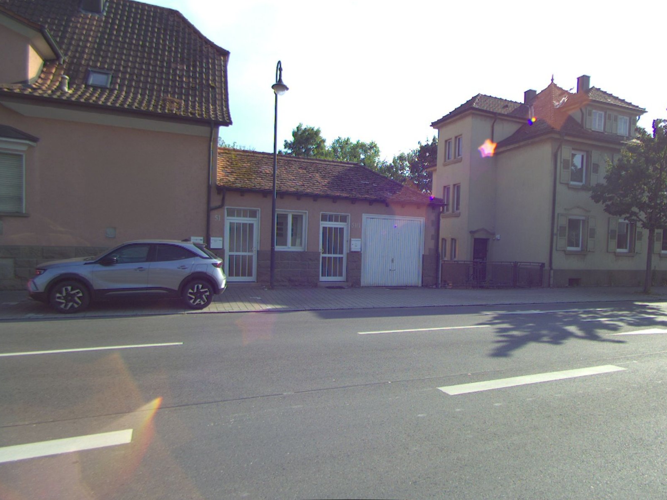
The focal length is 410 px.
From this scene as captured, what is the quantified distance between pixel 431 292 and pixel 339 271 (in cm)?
379

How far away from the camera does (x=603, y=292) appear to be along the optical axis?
50.9ft

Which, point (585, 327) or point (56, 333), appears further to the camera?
point (585, 327)

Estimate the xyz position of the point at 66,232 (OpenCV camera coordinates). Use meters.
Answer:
(-7.47, -0.47, 11.92)

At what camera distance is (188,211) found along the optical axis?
1293 centimetres

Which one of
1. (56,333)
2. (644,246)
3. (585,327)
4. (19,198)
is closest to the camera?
(56,333)

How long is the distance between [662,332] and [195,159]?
1272 centimetres

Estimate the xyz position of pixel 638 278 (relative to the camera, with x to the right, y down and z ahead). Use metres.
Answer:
(15.16, 1.38, 19.61)

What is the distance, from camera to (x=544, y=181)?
17.8 metres

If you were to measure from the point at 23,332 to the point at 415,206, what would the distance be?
39.7ft

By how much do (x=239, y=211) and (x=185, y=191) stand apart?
1742mm

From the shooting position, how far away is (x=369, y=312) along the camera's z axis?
10.1m

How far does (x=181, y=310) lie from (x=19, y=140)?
6479 mm

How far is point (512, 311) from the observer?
35.6 ft

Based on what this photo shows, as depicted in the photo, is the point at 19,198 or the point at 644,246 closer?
the point at 19,198

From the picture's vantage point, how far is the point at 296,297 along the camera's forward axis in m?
12.0

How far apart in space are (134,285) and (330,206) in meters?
6.99

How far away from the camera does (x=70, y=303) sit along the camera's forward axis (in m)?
9.05

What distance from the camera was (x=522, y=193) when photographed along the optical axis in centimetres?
1894

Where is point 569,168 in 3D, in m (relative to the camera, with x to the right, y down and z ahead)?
(11.63, -3.90, 19.71)

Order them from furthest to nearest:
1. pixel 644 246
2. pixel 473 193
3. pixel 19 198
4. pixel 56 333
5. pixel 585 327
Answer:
pixel 473 193 > pixel 644 246 > pixel 19 198 > pixel 585 327 > pixel 56 333

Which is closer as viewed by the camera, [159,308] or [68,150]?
[159,308]

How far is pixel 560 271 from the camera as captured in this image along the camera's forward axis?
18046 mm
